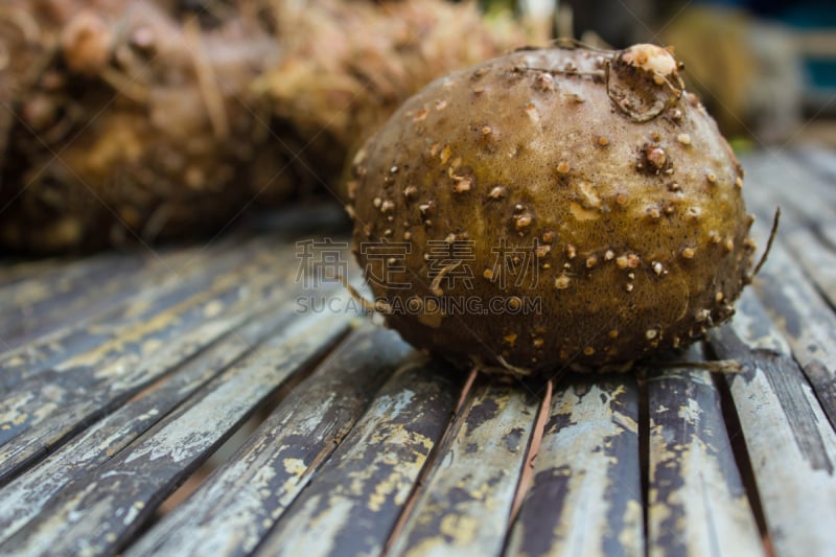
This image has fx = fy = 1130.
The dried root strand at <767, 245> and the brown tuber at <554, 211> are 73 mm apart.
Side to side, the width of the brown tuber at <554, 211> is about 109 mm.
